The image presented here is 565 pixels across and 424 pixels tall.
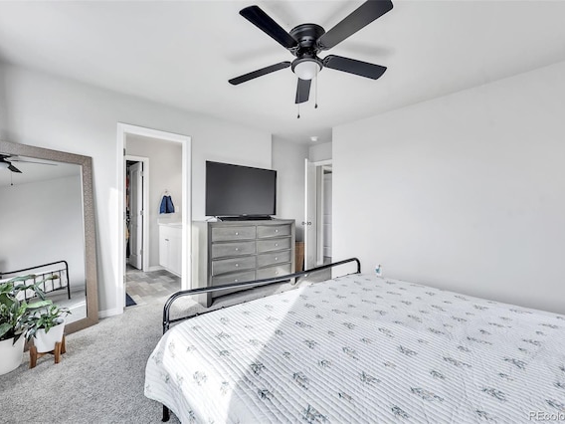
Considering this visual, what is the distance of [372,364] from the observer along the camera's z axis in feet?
3.44

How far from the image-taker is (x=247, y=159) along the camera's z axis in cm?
409

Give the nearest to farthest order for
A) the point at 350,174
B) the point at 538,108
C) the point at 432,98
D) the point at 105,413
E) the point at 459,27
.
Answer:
the point at 105,413, the point at 459,27, the point at 538,108, the point at 432,98, the point at 350,174

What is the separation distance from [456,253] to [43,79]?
454 cm

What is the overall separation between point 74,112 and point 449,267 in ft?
14.1

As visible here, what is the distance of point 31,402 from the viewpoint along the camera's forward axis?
1.53 metres

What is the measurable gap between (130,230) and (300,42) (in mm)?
4971

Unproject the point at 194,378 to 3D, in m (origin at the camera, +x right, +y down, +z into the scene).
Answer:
(-0.35, 0.66, 1.02)

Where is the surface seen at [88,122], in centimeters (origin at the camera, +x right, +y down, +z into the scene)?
(-204, -93, 265)

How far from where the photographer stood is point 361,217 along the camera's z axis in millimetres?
3714

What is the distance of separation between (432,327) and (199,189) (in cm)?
303

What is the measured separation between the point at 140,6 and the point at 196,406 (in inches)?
87.6

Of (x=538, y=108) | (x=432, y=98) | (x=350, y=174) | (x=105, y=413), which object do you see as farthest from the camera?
(x=350, y=174)

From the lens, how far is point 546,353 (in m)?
1.19

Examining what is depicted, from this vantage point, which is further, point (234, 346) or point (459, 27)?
point (459, 27)

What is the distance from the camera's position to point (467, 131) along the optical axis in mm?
2854

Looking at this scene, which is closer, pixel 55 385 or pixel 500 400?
pixel 500 400

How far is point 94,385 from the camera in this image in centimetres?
169

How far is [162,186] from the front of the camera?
4938mm

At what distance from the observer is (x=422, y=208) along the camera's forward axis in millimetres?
3156

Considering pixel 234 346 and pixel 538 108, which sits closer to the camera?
pixel 234 346

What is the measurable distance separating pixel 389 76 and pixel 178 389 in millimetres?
2944

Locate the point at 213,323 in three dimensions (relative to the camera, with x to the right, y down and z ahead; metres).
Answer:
(-0.37, 0.59, 1.36)
